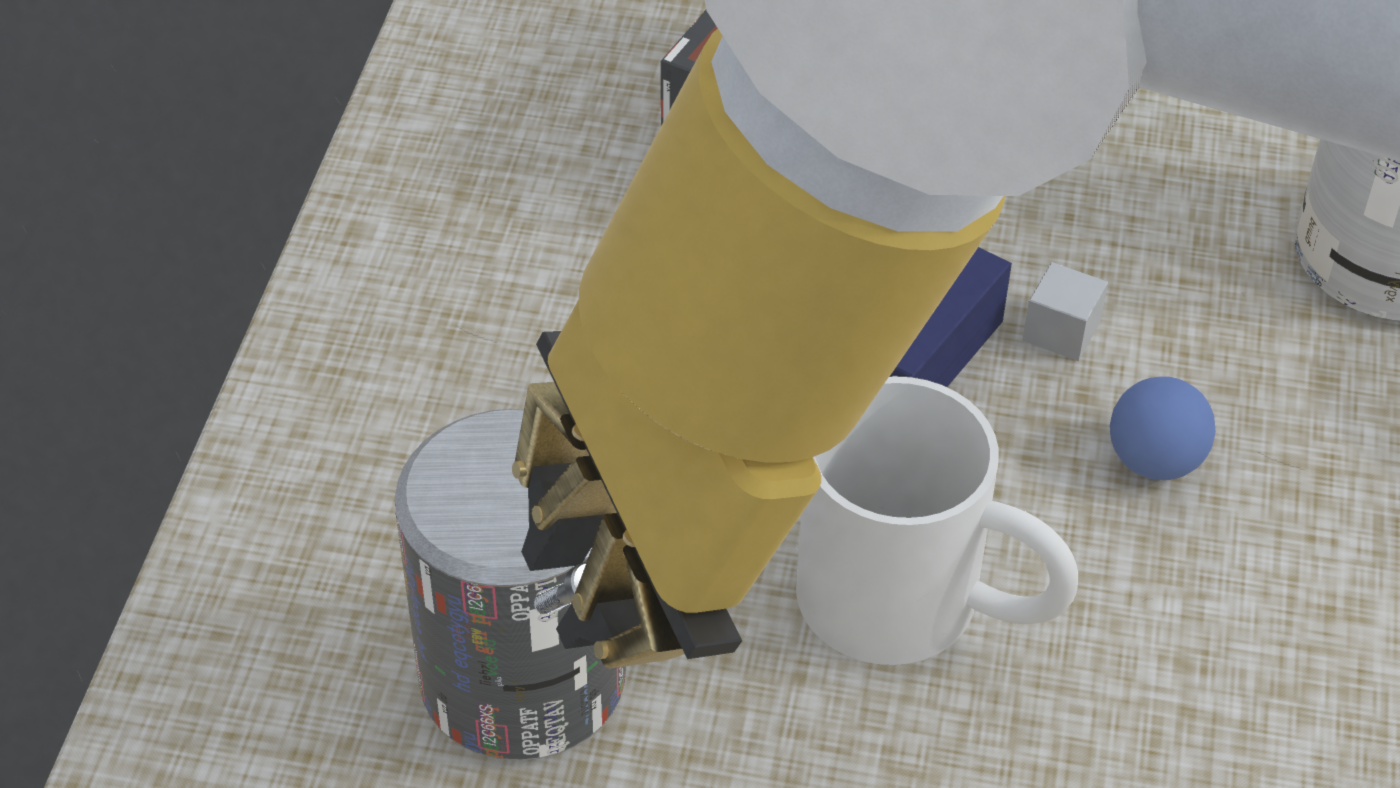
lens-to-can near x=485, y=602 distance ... 77.3 centimeters
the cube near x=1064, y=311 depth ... 95.9 centimeters
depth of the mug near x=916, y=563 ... 83.1 centimeters
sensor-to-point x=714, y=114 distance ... 51.1 centimeters
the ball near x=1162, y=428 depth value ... 90.5 centimeters
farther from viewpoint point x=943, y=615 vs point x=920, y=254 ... point x=943, y=615
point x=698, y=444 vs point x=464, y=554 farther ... point x=464, y=554
